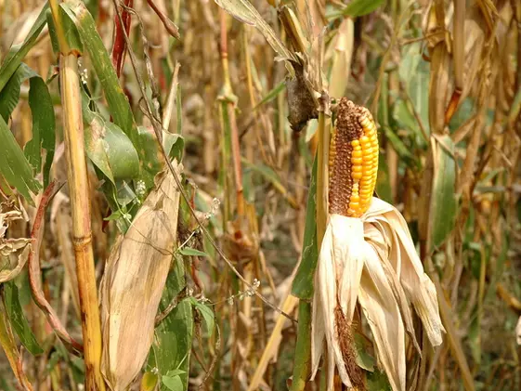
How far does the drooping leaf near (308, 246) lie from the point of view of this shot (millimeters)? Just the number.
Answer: 1124
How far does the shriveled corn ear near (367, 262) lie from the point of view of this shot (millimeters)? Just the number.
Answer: 1086
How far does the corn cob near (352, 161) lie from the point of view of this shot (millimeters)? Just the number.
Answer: 1051
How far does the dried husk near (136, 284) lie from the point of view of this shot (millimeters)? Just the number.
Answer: 1086
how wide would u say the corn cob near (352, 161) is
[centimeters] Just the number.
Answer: 4
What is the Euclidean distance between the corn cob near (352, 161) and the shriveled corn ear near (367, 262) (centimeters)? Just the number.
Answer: 10
